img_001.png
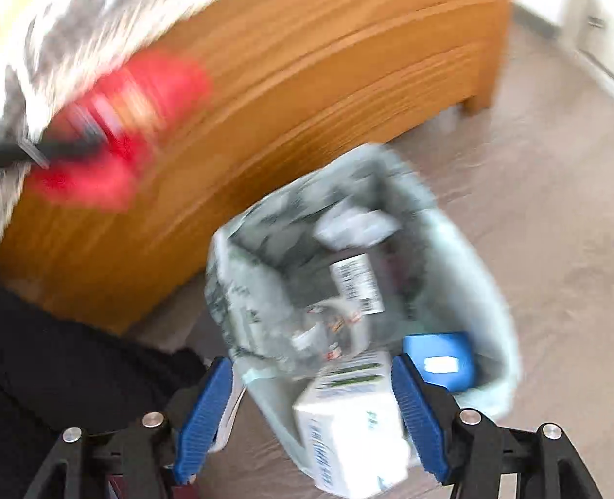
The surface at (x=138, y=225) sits 30.8 cm from the camera.
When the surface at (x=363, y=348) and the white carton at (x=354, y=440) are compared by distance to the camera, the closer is the white carton at (x=354, y=440).
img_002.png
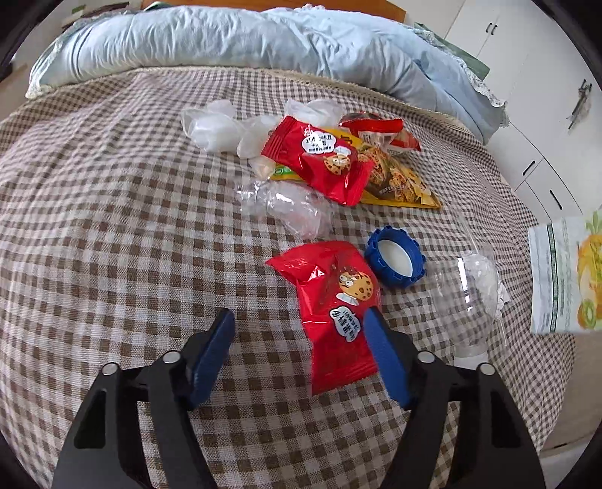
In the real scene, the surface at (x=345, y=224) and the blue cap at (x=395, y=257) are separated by 5.0 cm, point to point.
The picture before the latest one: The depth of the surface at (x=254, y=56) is 21.7 cm.
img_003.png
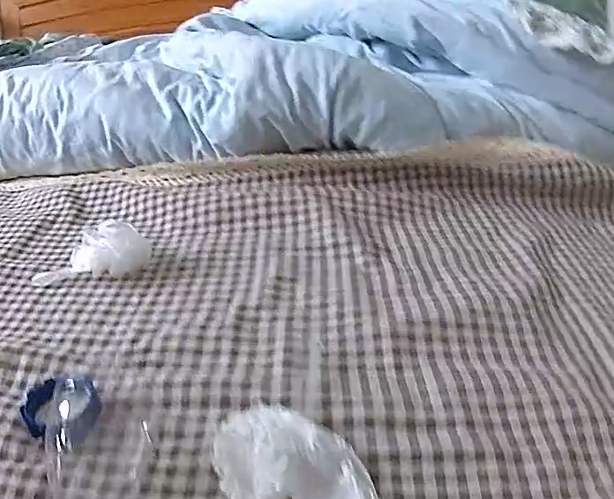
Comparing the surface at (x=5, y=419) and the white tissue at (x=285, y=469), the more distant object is the surface at (x=5, y=419).
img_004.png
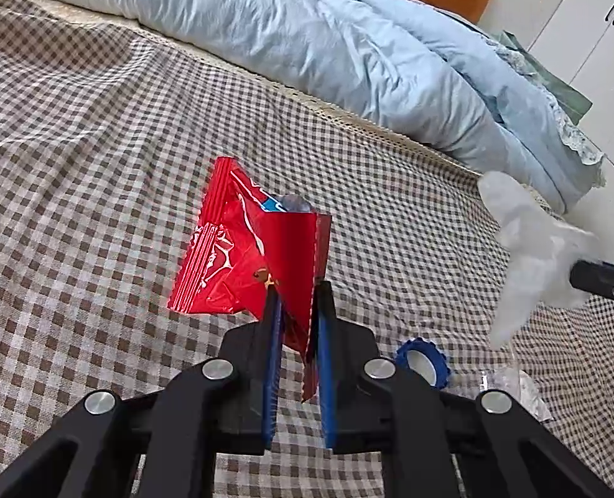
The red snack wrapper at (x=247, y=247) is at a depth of 13.1 cm.
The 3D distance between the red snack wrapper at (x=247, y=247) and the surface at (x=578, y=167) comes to 83.0 cm.
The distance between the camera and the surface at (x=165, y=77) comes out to 39.1 cm.
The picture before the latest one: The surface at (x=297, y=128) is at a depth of 61.2 cm.
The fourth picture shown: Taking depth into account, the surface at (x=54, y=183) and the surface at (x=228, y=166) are 15.8 cm apart.
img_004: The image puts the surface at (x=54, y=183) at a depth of 21.8 cm.
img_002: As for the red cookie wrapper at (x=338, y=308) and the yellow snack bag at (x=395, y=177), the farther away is the yellow snack bag.
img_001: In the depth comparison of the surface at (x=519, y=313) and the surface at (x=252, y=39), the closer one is the surface at (x=252, y=39).
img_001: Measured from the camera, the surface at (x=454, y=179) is 43.7 cm away.
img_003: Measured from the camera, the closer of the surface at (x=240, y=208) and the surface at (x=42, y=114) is the surface at (x=240, y=208).
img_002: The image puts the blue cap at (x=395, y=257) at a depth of 17.8 cm.
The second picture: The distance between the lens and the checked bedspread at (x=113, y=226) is 10.5 cm.
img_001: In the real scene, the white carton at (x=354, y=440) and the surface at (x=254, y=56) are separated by 29.9 cm, point to point.
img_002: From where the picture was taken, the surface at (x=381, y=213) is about 21.1 cm away.
